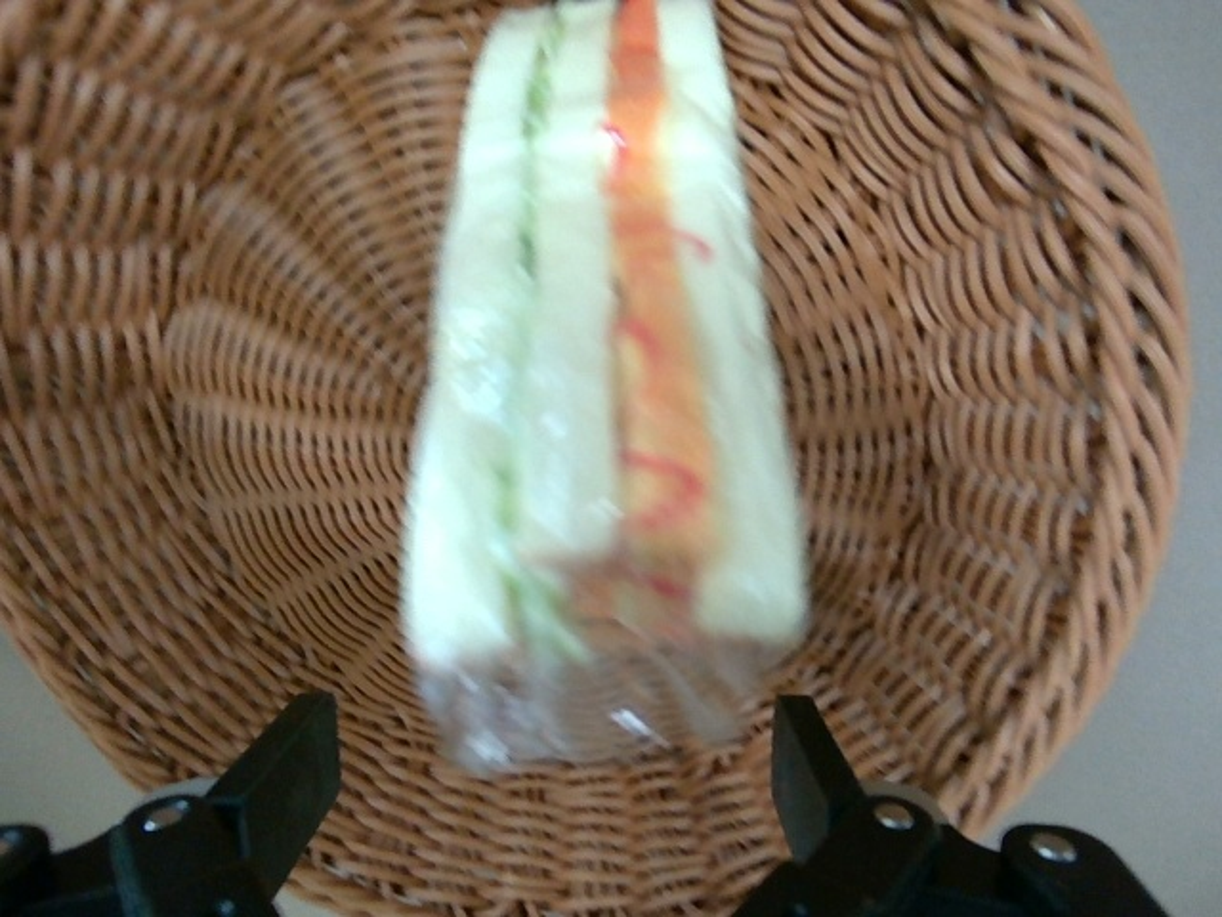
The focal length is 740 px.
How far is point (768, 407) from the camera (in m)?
0.126
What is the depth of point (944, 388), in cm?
18.8
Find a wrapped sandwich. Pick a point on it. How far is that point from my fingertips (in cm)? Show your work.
Where the fingertips would meet: pixel (561, 706), depth ≈ 16.3 cm
Wrapped sandwich: pixel (602, 383), depth ≈ 11.8 cm
Forward = object depth − fingertip depth = 11.8 − 16.3 = -4.5 cm
Right of the fingertips ≈ 1.0 cm
Down from the fingertips ≈ -6.6 cm
Total distance = √(forward² + right² + down²) = √((-4.5)² + 1.0² + (-6.6)²) = 8.1 cm
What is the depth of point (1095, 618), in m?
0.157
